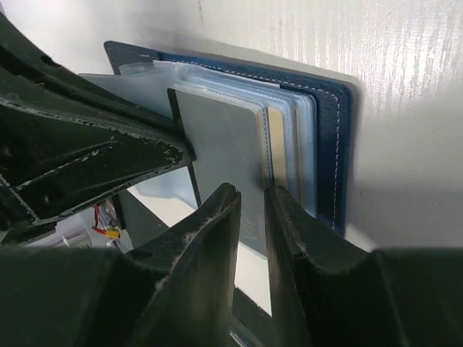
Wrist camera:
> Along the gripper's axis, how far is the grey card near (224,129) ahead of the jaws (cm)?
2.6 centimeters.
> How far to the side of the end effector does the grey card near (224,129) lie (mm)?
Close to 13 millimeters to the left.
